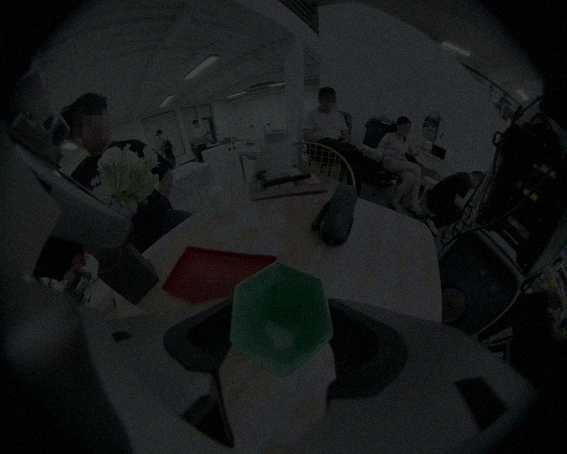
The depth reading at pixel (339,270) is 21.4 cm.
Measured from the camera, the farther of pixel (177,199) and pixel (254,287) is pixel (177,199).
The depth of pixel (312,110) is 122.2 cm.
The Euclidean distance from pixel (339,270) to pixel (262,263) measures 13.4 cm.
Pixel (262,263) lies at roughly 22.7 cm from the camera.
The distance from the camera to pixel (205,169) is 152.5 cm.
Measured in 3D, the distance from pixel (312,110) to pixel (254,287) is 185.1 cm.
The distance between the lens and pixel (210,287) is 19.8 cm.
